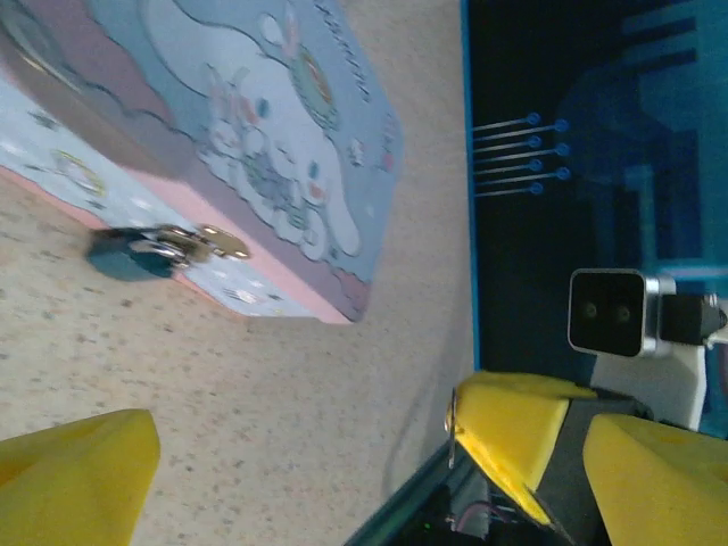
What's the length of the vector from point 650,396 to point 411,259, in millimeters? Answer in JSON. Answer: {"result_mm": 281}
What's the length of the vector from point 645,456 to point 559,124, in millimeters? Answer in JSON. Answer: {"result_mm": 693}
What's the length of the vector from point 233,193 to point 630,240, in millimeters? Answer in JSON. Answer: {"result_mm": 634}
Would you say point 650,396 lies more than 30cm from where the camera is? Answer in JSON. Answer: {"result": false}
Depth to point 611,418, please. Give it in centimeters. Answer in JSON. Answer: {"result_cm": 8.5}
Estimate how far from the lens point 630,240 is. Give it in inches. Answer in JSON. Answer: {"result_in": 24.4}
